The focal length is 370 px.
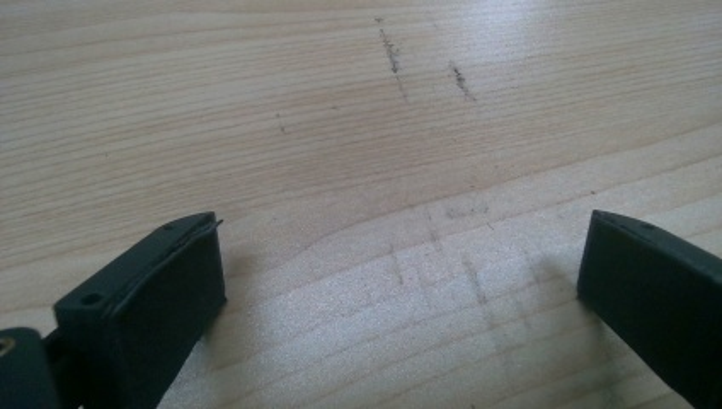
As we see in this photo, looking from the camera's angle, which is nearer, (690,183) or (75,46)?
(690,183)

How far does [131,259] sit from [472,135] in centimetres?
10.1

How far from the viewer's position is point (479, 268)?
3.99 inches

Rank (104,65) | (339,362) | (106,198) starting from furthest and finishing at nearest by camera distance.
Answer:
1. (104,65)
2. (106,198)
3. (339,362)

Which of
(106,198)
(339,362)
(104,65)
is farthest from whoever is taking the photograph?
(104,65)

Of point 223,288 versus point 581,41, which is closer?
point 223,288

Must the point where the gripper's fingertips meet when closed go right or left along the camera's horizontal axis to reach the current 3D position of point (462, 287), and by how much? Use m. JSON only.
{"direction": "right", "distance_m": 0.018}

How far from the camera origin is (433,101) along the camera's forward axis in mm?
127

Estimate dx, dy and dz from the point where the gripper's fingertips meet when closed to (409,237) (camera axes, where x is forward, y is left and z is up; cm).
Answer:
(-0.8, -0.4, -0.2)

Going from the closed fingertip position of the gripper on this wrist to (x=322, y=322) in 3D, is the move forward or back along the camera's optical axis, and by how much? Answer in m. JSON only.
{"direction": "back", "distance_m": 0.018}

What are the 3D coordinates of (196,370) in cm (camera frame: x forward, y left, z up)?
(9.0, 4.1, -4.1)

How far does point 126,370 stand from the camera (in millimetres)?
56

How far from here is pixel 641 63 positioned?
134 millimetres

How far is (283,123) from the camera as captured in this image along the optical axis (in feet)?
0.405

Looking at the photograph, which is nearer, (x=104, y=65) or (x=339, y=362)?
(x=339, y=362)

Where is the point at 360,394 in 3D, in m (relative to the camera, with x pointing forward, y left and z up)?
(0.088, 0.000, -0.045)

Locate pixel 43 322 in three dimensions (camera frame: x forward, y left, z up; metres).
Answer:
(0.096, 0.083, -0.031)

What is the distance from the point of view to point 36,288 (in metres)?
0.100

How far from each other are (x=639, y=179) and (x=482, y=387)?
0.265ft

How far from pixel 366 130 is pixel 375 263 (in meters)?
0.045

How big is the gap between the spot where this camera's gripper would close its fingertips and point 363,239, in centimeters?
1.2

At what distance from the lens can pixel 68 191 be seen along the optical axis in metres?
0.113

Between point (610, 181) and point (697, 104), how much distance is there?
0.049 metres

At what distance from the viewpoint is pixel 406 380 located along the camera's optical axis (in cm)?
8.9

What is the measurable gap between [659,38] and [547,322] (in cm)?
12.3

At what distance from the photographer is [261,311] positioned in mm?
97

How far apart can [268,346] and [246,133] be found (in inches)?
2.65
